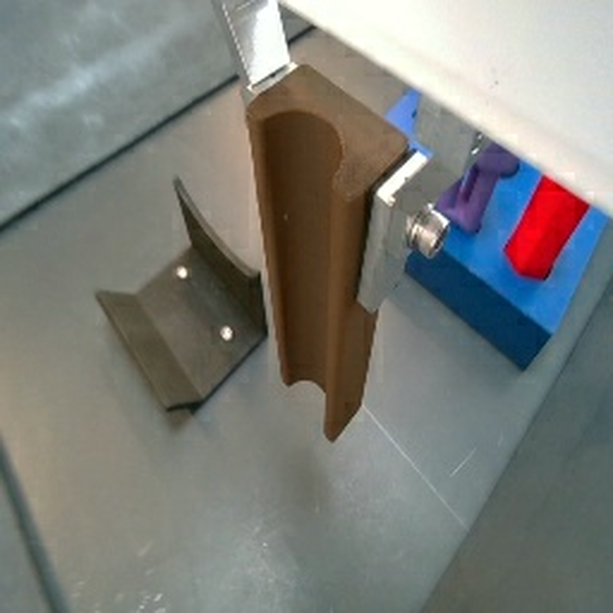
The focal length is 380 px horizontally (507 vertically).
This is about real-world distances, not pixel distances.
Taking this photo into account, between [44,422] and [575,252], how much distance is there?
49.0 cm

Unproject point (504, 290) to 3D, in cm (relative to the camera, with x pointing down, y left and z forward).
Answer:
(-1.2, -17.6, 32.1)

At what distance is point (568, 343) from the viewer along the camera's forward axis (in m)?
0.354

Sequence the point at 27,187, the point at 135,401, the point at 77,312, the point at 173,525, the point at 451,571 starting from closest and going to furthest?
1. the point at 451,571
2. the point at 173,525
3. the point at 135,401
4. the point at 77,312
5. the point at 27,187

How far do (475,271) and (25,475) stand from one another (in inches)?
15.91

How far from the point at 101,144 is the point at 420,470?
1.501 ft

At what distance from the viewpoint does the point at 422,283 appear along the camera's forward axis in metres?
0.383

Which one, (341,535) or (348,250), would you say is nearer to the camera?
(348,250)

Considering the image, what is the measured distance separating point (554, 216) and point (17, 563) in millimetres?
440

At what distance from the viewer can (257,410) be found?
1.084 ft

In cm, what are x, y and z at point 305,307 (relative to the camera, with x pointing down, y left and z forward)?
(0.0, -0.3, 19.0)

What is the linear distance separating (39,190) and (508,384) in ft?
1.735

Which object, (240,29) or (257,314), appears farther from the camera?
(257,314)

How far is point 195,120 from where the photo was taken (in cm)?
50.6

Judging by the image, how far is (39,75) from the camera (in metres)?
0.435

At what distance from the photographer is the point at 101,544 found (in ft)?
0.935

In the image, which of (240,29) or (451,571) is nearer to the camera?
(240,29)

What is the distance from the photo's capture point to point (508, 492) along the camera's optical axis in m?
0.283

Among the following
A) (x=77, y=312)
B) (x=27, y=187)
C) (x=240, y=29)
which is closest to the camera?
(x=240, y=29)

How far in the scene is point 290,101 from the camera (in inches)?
4.93

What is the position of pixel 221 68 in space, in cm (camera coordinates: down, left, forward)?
(-25.8, 11.1, 53.3)

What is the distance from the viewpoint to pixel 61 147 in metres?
0.445

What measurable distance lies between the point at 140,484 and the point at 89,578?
5.7 centimetres
